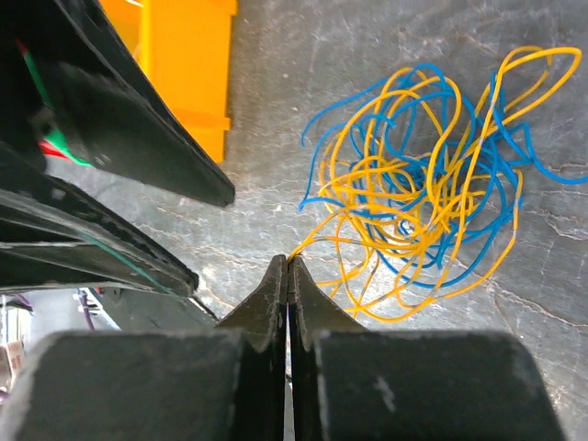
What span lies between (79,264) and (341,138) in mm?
157

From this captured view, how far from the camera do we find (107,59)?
0.116 metres

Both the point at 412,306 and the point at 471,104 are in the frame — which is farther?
the point at 412,306

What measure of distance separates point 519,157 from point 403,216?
63 millimetres

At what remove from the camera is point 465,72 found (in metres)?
0.185

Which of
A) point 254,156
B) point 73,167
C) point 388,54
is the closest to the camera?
point 388,54

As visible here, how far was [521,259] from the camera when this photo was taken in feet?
0.580

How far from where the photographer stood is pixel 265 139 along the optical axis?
0.907 ft

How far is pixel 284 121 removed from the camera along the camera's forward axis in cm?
26.4

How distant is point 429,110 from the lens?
0.195 meters

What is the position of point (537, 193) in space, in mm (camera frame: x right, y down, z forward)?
(117, -13, 170)

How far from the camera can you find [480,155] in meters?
0.180

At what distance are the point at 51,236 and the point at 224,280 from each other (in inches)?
8.55

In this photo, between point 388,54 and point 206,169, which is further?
point 388,54

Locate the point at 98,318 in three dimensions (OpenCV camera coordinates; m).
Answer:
(-0.273, 0.137, 0.502)

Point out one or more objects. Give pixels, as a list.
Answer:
- cables [432, 197]

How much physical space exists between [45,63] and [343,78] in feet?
0.541

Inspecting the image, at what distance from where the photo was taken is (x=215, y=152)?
0.299 m
